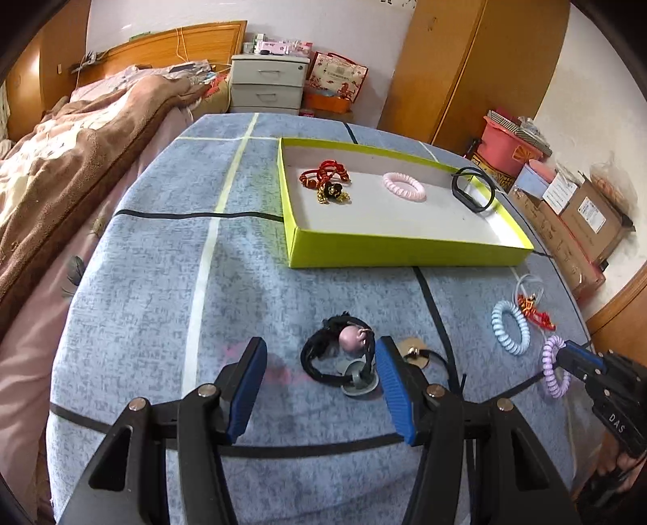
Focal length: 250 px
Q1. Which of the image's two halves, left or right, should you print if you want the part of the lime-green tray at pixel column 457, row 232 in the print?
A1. right

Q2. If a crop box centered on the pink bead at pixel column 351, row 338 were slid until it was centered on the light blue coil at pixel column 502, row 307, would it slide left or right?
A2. right

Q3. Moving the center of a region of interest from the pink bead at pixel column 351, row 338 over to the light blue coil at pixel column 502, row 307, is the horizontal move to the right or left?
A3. right

